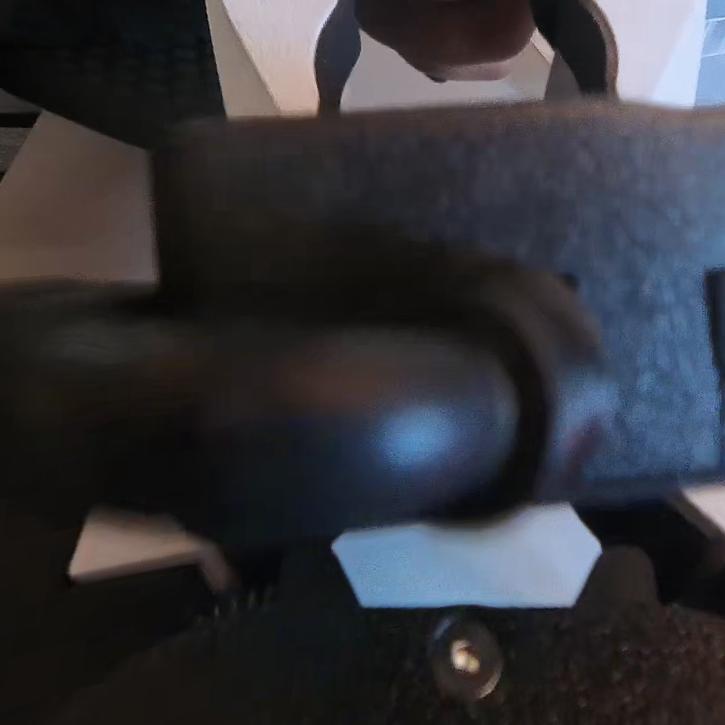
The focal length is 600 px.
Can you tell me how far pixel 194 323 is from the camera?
45 mm

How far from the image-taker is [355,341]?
0.04m

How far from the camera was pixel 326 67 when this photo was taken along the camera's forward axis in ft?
0.31

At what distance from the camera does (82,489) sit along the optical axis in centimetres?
4.4

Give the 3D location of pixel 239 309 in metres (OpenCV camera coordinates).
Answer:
(-0.008, -0.004, 0.045)

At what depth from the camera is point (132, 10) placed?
317 millimetres

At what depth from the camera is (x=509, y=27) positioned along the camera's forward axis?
0.475ft

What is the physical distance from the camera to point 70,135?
0.34 metres

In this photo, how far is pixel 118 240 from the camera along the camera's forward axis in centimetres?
30.8

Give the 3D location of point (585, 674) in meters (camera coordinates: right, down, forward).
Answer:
(0.019, 0.025, 0.052)

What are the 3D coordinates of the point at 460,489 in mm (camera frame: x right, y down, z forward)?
(7, 8, 42)

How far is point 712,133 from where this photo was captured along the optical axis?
37 millimetres

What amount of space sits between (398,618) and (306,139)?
4.2 cm
